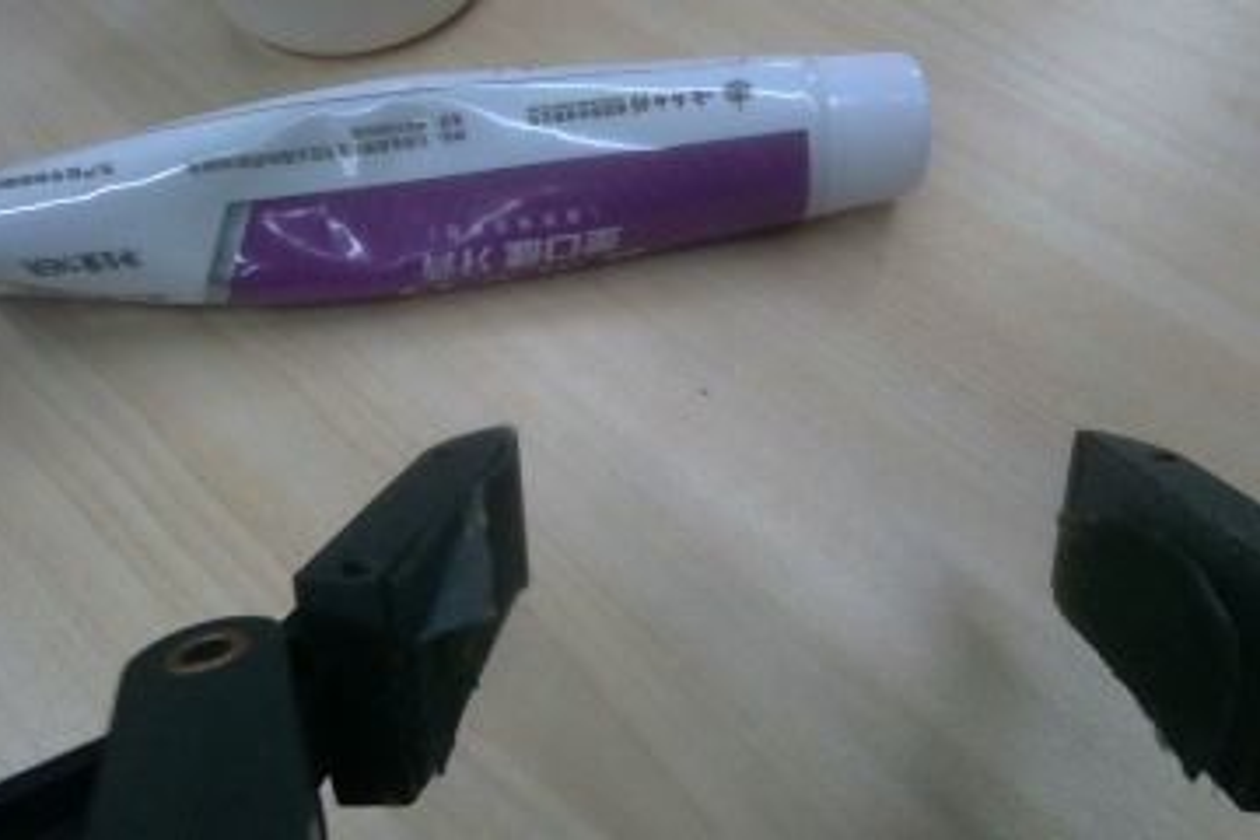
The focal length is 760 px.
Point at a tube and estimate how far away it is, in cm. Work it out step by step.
Pixel: (460, 180)
Endpoints: (440, 74), (464, 286)
Apparent size = √((464 - 440)² + (286 - 74)²) = 213 px
Physical size ≈ 3.8 cm
Distance = focal length × physical size / apparent size = 760 × 3.8 / 213 = 13.6 cm
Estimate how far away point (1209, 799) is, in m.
0.113
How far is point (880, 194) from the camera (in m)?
0.146
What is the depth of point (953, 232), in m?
0.160
